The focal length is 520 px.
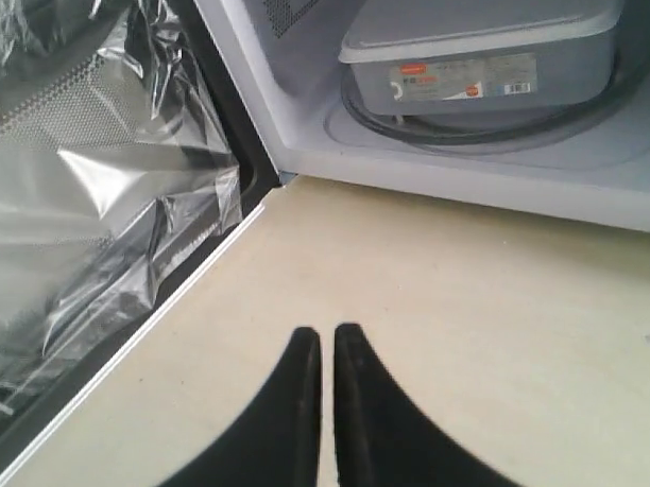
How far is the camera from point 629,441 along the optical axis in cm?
26.3

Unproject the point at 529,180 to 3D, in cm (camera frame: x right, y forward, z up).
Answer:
(13.1, 33.7, 4.0)

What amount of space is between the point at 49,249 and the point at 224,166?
14.4 cm

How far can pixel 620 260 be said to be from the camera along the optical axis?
0.336 metres

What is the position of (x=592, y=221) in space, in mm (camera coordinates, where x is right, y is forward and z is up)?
(169, 333, 14)

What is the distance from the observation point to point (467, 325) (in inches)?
13.22

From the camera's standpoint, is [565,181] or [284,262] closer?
[565,181]

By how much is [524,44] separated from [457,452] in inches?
12.11

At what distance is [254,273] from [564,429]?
246mm

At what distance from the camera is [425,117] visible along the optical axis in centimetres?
40.0

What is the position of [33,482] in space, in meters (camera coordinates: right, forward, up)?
(-0.190, 0.350, -0.156)

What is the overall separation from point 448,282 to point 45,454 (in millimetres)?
298

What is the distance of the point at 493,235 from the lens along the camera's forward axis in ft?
1.252

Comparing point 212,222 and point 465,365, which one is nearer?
point 465,365

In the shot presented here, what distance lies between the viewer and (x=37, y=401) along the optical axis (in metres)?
0.352

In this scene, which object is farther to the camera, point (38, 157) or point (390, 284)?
point (390, 284)

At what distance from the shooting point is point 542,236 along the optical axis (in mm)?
368

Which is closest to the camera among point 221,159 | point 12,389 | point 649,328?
point 649,328

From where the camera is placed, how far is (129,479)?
0.332m

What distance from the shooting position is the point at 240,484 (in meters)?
0.063

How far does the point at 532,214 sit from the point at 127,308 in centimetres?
30.5

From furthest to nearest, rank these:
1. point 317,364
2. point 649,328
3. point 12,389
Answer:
1. point 12,389
2. point 649,328
3. point 317,364

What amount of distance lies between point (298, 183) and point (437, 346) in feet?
0.739
